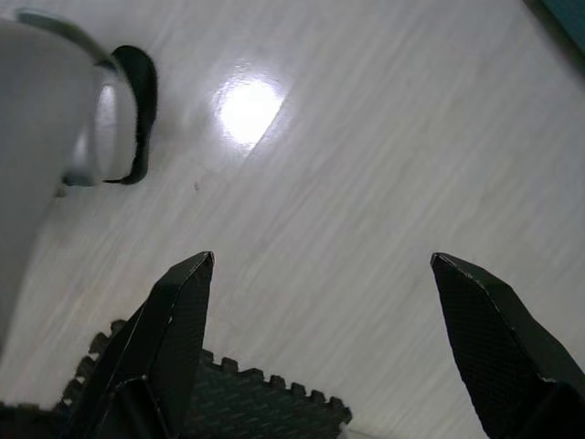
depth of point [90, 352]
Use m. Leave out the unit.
0.615
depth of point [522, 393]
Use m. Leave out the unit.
0.069
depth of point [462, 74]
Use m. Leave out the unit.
0.630
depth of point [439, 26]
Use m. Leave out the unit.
0.598
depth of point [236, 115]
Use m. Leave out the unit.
0.581
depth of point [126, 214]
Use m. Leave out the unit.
0.584
